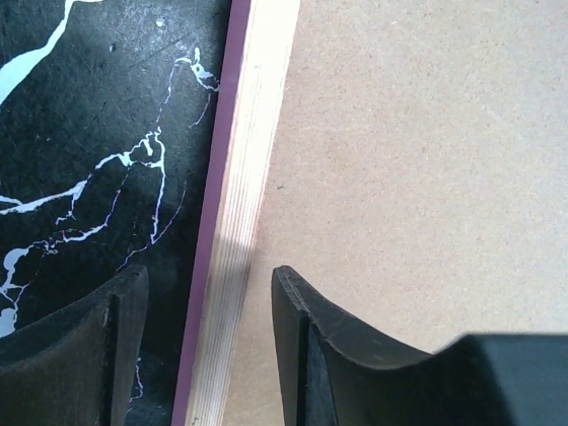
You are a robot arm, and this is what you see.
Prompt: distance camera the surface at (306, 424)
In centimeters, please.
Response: 8.7 cm

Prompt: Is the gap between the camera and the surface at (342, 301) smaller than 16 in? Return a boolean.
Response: True

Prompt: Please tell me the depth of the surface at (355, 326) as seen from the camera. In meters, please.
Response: 0.093 m

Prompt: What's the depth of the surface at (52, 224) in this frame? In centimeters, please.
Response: 14.1 cm

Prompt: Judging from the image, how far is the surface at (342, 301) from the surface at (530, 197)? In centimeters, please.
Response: 10.0 cm

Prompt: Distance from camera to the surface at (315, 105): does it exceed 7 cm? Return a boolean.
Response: True

